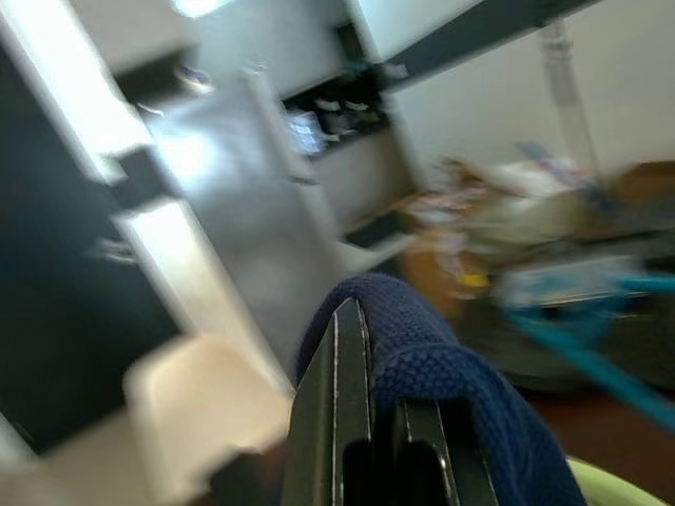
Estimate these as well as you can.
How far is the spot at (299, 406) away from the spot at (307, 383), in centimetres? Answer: 0.4 cm.
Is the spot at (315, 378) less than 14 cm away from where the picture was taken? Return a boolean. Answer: True
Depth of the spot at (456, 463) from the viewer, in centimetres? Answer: 6.6 cm.
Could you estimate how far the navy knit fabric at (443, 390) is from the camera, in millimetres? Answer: 71 mm.
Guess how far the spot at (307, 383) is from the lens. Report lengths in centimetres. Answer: 7.9 cm.
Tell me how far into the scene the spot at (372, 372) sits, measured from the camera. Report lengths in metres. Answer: 0.078 m.
